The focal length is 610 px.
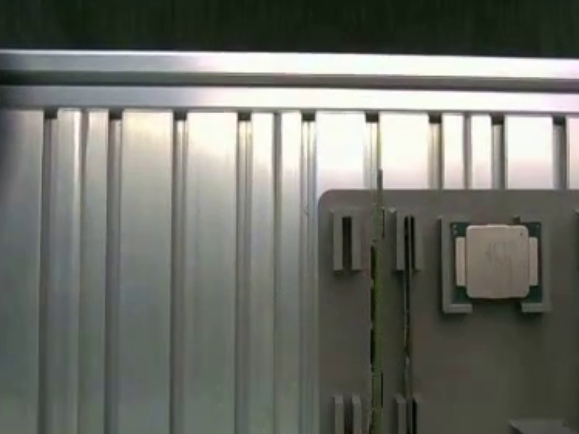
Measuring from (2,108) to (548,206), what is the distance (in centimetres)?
34.2

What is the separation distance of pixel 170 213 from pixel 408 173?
149 millimetres

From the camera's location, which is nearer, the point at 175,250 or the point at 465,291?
the point at 465,291

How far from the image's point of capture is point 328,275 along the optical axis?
36.9cm

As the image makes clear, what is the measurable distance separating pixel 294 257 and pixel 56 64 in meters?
0.189

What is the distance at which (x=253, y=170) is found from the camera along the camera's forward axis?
0.385 metres

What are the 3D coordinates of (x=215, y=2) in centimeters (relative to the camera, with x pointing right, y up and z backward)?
(-14.7, 43.4, -128.4)

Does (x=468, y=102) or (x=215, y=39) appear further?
(x=215, y=39)

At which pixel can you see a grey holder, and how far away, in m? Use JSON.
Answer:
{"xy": [471, 408], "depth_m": 0.353}

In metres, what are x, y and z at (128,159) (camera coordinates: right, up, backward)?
(-0.098, 0.035, -0.388)

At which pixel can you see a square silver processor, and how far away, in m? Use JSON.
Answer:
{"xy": [497, 261], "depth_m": 0.348}

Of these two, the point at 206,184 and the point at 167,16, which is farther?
the point at 167,16

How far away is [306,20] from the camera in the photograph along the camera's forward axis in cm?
127.2

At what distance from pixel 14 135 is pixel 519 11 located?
1148 millimetres

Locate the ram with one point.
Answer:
[377,317]

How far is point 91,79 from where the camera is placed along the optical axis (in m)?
0.400

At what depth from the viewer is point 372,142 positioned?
38.6 centimetres

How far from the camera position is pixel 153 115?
39.1cm

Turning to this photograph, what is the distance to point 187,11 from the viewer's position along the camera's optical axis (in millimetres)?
1283

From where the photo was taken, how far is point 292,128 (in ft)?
1.269
